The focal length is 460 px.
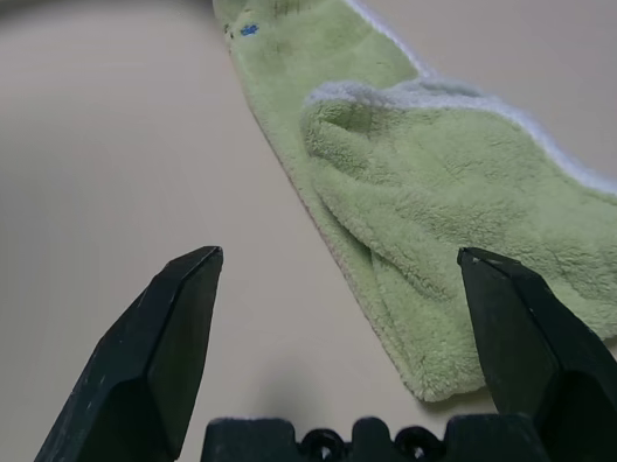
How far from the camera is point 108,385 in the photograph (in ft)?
0.245

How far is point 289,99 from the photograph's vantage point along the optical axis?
27.8 cm

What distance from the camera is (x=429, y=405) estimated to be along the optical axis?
16.4 centimetres

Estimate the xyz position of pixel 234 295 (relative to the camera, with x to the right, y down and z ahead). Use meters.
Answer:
(-0.031, 0.027, 0.192)

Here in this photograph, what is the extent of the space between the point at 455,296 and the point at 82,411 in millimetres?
144

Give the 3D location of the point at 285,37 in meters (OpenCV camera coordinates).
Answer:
(-0.016, -0.138, 0.326)

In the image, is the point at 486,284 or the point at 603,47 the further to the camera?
the point at 603,47

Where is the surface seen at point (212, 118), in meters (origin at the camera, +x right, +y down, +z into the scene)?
(-0.058, -0.068, 0.275)

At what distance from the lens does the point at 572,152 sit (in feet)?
0.857

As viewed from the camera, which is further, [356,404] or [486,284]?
[356,404]

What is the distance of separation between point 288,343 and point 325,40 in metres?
0.234

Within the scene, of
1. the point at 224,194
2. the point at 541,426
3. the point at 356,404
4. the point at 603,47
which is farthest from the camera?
the point at 603,47

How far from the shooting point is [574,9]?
392 mm

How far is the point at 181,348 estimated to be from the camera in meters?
0.096

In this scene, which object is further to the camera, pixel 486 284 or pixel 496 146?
pixel 496 146

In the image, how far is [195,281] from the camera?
10.7 cm

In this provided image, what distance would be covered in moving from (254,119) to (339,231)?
0.103 metres

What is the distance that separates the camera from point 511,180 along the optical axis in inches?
8.27

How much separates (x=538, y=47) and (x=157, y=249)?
31.2cm

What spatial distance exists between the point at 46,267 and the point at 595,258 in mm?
228

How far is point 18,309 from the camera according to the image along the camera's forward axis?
0.607 feet

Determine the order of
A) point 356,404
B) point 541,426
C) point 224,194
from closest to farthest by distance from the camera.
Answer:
point 541,426 → point 356,404 → point 224,194

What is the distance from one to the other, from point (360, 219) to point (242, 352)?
75 millimetres
